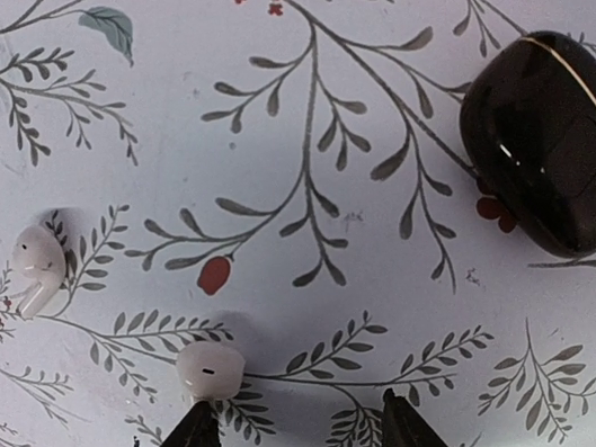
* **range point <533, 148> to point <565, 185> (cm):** 1.1
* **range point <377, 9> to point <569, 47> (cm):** 5.0
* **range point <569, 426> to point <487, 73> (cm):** 11.7
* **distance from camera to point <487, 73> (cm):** 7.7
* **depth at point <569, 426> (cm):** 9.6
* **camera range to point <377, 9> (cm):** 8.9
